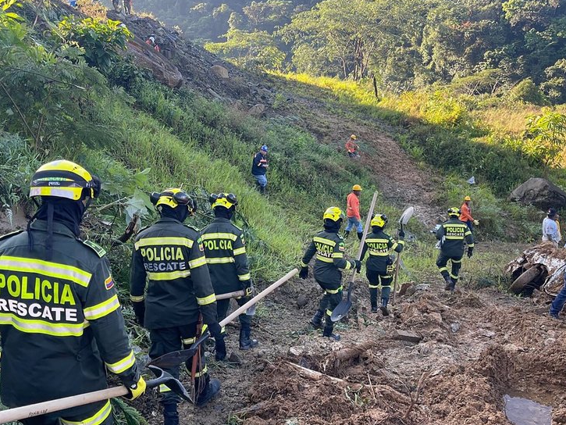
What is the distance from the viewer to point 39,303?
2482 millimetres

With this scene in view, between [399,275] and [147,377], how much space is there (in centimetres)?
659

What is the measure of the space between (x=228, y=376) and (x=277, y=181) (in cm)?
865

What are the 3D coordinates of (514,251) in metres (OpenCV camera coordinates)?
(6.45, 1.08, 13.57)

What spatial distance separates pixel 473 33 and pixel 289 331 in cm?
3313

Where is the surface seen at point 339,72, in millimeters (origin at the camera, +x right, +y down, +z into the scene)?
(4755, -11740, 40038)

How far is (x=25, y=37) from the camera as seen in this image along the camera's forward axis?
26.1 ft

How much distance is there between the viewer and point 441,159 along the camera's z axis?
19287 millimetres

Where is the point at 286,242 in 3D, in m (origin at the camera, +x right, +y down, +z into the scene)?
(0.07, 0.56, 8.99)

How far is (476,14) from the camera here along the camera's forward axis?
34.2 meters

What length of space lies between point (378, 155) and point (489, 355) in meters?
13.7

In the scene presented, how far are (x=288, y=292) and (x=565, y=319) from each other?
4.17m

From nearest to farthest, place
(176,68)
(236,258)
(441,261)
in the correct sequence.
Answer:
(236,258) < (441,261) < (176,68)

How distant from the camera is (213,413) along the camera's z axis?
14.5ft

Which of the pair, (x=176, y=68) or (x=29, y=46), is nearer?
(x=29, y=46)

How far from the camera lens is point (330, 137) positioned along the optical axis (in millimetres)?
18636

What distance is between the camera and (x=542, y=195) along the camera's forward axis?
16522 mm

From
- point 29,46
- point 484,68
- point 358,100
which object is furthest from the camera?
point 484,68

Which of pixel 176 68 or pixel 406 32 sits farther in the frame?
pixel 406 32

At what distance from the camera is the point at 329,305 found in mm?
6373

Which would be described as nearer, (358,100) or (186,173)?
(186,173)

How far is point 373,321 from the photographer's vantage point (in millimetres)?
7270

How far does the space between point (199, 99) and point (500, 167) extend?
11.8m
